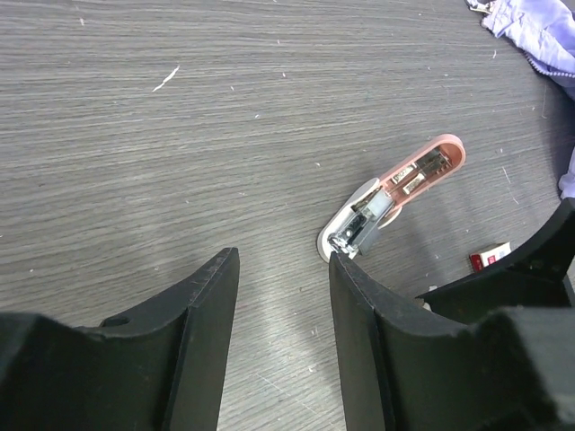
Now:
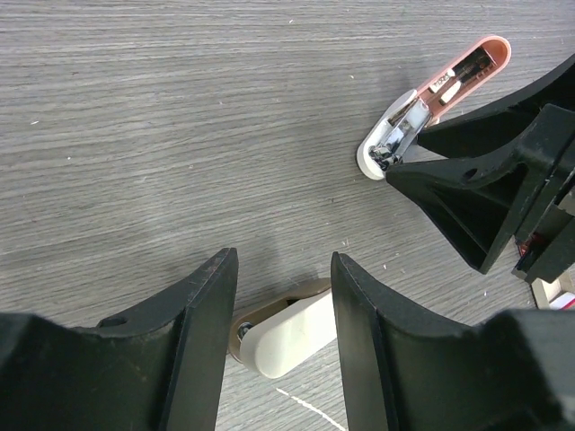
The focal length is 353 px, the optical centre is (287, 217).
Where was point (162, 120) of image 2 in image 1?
[127, 224]
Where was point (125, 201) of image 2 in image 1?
[88, 309]
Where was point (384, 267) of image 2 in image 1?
hidden
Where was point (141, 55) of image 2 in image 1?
[108, 161]
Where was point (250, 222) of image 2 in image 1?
hidden
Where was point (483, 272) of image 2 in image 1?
hidden
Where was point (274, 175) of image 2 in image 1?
[241, 269]
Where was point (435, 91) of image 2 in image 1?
[397, 181]
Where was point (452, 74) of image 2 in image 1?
[413, 166]
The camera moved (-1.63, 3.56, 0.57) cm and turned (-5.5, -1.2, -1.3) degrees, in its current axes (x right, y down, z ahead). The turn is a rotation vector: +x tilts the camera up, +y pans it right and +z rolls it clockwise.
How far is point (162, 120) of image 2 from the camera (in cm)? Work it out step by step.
Same point in image 1: (127, 224)
Lens distortion: small
With the camera's turn undone = (127, 224) rotated by (5.5, 1.2, 1.3) degrees = (136, 187)
Disparity in y = 187 − 120 = 67 px
Pixels from centre = 187 − 217 = -30 px
Depth = (focal length × move down − pixels from centre × move ahead) / disparity = (353 × 3.56 − (-30) × 0.57) / 67 = (1256.68 − (-17.1)) / 67 = 1273.78 / 67 = 19.0 cm
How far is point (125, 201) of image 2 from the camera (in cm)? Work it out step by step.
Same point in image 1: (88, 309)
Lens distortion: small
With the camera's turn undone = (88, 309) rotated by (5.5, 1.2, 1.3) degrees = (100, 268)
Disparity in y = 268 − 201 = 67 px
Pixels from centre = 268 − 217 = 51 px
Depth = (focal length × move down − pixels from centre × move ahead) / disparity = (353 × 3.56 − 51 × 0.57) / 67 = (1256.68 − 29.07) / 67 = 1227.61 / 67 = 18.3 cm
